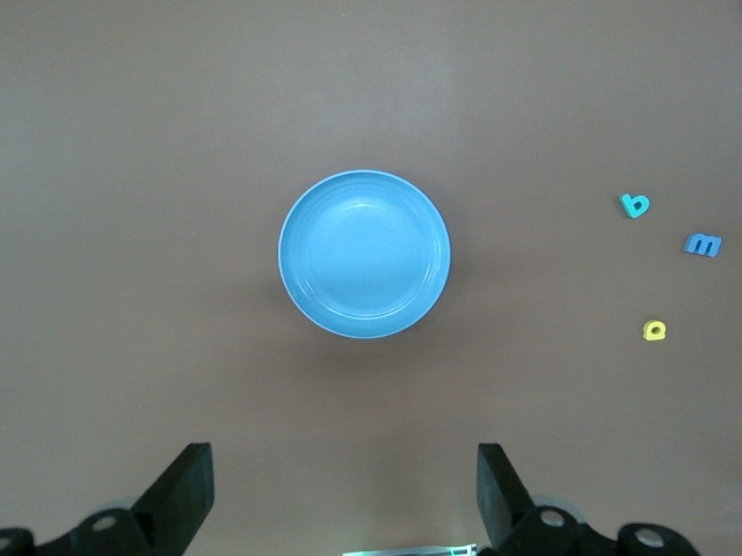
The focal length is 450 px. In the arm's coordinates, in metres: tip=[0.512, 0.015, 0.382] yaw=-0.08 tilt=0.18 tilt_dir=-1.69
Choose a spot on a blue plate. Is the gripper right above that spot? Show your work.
Blue plate: at (364, 249)
Spot straight below the gripper: (367, 250)
Gap right in the picture ≈ -0.004 m
Gap up in the picture ≈ 0.001 m
Picture right, in the arm's axes = (cos(yaw), sin(yaw)) = (cos(-0.08), sin(-0.08)) = (0.997, -0.080)
Picture up, in the arm's axes = (-sin(yaw), cos(yaw)) = (0.080, 0.997)
Move = gap right × picture right + gap up × picture up = -0.004 × (0.997, -0.080) + 0.001 × (0.080, 0.997) = (-0.004, 0.001) m
Target = tip + move = (0.512, 0.015) + (-0.004, 0.001) = (0.508, 0.016) m
Distance to move = √((-0.004)² + 0.001²) = 0.004 m
Lined up (within 0.02 m)? 0.004 < 0.02, so yes
